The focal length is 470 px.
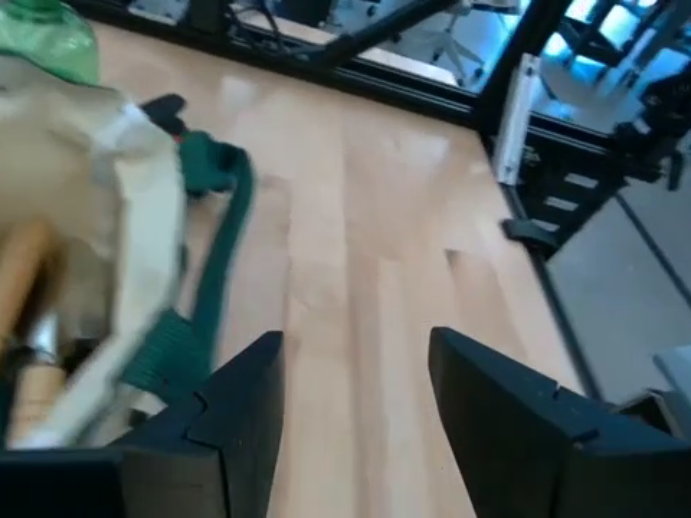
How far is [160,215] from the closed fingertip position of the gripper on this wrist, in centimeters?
9.3

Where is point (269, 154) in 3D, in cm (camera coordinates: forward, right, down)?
(44.0, -7.2, -9.9)

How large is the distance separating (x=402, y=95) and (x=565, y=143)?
0.230 m

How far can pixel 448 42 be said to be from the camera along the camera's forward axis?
131.36 inches

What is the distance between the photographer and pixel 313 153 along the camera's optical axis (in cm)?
46.4

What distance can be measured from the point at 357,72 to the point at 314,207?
0.281 m

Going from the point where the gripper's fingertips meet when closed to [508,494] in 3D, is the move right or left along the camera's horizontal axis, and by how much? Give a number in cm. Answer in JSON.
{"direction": "right", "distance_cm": 2.4}

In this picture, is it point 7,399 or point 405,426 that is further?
point 405,426

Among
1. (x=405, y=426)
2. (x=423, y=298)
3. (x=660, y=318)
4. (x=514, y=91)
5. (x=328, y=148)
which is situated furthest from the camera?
(x=660, y=318)

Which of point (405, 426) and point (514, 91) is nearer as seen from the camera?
point (405, 426)

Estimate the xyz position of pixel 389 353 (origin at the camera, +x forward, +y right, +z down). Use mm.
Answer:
(324, 30, 65)

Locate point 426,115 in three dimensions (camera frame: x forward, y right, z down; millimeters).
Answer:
(610, 103, -184)

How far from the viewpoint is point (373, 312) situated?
0.344m

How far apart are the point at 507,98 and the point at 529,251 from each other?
20.8 cm

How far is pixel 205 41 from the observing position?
0.532 meters

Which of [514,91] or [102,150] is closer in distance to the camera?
[102,150]

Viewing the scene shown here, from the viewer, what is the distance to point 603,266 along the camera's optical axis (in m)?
2.179

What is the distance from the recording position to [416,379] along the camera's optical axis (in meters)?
0.316

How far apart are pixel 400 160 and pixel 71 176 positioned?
36.6 centimetres

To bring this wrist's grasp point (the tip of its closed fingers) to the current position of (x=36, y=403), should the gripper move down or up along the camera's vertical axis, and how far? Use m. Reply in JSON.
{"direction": "down", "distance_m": 0.041}

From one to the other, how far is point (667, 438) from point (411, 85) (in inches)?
24.61

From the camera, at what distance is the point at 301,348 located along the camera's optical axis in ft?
0.989

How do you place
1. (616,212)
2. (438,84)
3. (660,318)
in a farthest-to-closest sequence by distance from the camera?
(616,212), (660,318), (438,84)

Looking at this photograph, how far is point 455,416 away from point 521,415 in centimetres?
2.5

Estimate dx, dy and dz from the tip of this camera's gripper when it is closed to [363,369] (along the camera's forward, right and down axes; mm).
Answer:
(197, 10, 52)

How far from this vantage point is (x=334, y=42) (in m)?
0.553

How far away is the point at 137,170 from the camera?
180 millimetres
